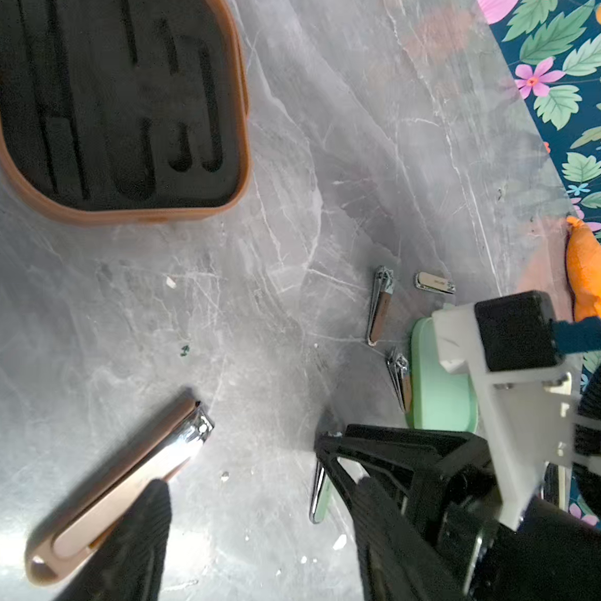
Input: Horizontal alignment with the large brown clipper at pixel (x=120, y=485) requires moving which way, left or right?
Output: I'm going with left.
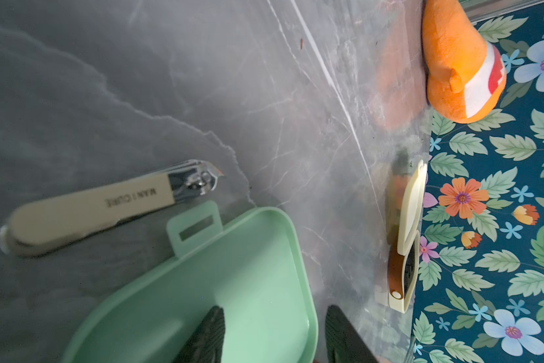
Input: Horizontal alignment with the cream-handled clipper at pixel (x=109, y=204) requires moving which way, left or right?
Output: I'm going with left.
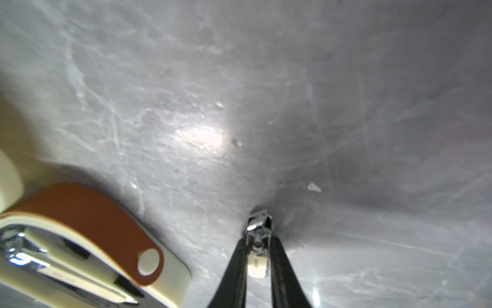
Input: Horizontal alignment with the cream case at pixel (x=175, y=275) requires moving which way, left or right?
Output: I'm going with left.
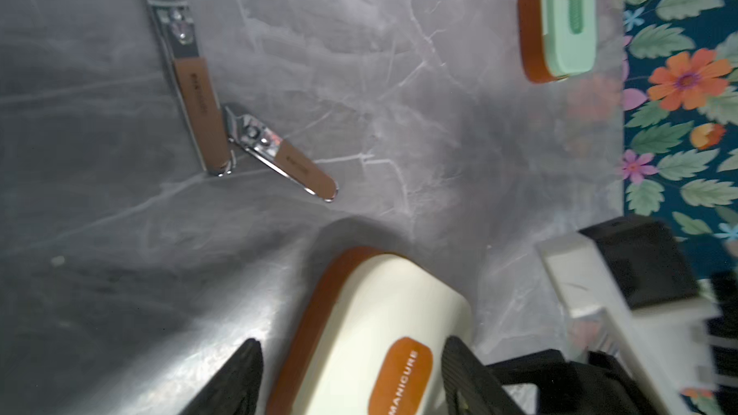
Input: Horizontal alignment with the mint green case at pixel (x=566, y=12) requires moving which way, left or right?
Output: I'm going with right.
